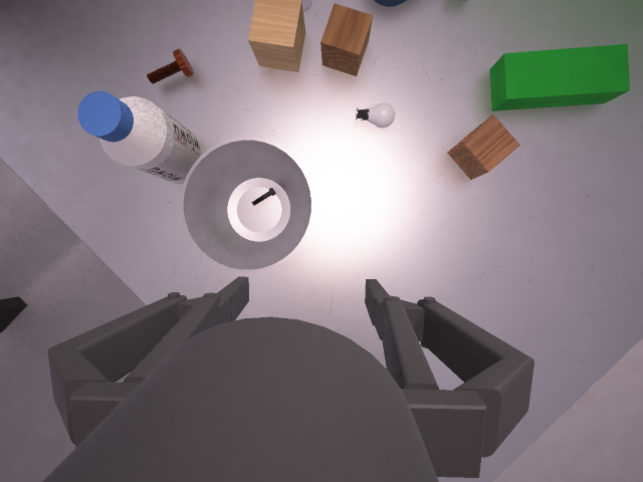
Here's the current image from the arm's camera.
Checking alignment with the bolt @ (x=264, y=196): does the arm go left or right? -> Left.
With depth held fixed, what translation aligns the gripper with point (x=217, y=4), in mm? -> Left: 102mm and up: 242mm.
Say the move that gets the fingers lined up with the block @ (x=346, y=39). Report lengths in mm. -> Right: 27mm and up: 186mm.
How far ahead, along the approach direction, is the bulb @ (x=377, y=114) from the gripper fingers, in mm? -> About 145mm.
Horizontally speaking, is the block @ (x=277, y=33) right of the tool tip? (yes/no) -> No.
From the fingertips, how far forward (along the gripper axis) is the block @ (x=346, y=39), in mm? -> About 138mm.
